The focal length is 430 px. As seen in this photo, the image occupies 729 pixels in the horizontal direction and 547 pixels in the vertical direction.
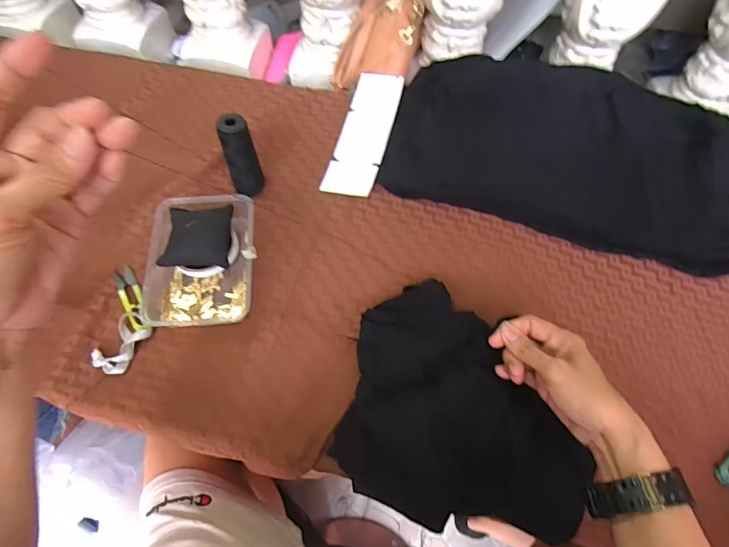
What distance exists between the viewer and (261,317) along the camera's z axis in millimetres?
512

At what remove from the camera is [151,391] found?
18.31 inches

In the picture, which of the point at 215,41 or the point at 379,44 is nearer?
the point at 379,44

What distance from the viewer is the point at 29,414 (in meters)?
0.26

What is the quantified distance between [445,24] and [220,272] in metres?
0.49

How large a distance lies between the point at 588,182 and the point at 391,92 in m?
0.32

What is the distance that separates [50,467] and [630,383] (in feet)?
2.74

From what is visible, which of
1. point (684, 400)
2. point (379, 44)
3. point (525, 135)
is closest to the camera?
point (684, 400)

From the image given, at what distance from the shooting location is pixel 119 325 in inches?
19.43

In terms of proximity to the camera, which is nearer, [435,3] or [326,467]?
[326,467]

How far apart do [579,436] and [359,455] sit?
0.21 meters

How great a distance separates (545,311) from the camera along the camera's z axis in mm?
526

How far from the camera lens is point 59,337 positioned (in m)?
0.50

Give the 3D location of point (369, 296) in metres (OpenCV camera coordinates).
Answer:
(0.006, 0.029, 0.529)

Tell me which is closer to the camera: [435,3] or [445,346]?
[445,346]

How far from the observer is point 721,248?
21.10 inches

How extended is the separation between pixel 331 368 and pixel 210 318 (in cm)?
15.5

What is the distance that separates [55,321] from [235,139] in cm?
29.9

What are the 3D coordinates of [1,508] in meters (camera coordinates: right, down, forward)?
(-0.210, 0.136, 0.248)

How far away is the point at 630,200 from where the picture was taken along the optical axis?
58.8 centimetres

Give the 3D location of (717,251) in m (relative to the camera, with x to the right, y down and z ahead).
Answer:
(0.442, -0.027, 0.537)

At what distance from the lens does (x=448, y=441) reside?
1.412ft

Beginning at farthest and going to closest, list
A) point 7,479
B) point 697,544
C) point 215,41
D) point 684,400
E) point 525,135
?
point 215,41, point 525,135, point 684,400, point 697,544, point 7,479
